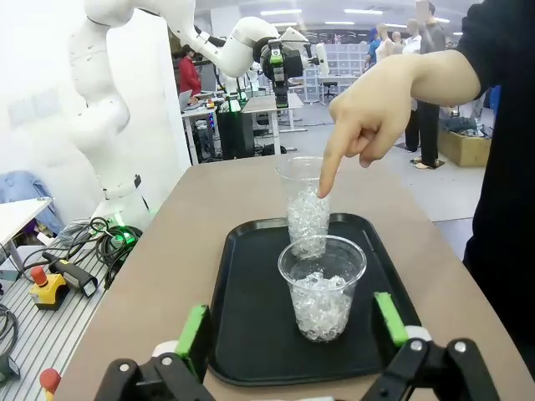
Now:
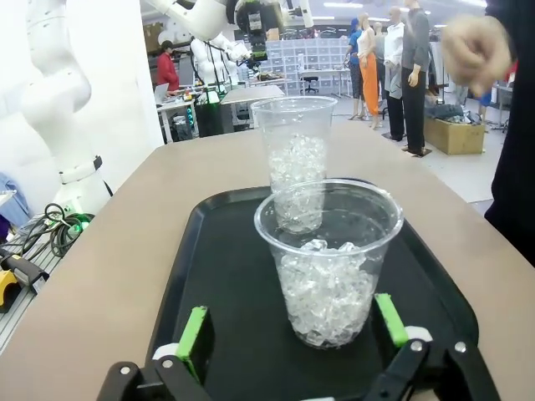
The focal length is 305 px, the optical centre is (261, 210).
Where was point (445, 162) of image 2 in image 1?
[457, 174]
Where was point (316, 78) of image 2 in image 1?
[335, 84]
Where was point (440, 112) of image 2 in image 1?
[455, 124]
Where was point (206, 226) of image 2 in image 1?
[238, 250]
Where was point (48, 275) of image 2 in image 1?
[96, 279]
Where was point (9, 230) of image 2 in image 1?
[35, 228]
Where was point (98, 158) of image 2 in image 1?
[137, 177]
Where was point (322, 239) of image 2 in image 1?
[320, 271]
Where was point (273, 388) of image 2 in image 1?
[284, 364]
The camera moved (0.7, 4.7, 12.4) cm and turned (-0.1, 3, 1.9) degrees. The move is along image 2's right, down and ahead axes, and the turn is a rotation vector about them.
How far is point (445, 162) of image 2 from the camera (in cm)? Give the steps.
Match in image 1: (457, 174)
Lens distortion: too large to triangulate
Depth by eye ≈ 288.7 cm
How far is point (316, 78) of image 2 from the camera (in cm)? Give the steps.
Match in image 1: (335, 84)
Lens distortion: too large to triangulate
Depth by eye ≈ 547.5 cm
